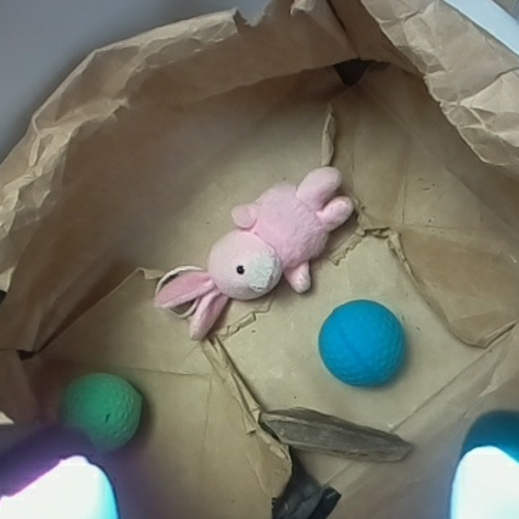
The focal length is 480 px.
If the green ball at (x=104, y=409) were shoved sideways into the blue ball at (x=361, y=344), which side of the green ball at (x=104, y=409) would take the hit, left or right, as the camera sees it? Right.
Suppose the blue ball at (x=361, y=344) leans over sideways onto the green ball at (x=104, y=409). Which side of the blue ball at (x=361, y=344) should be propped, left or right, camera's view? Left.
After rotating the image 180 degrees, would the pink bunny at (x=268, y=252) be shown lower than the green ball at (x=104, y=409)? Yes.
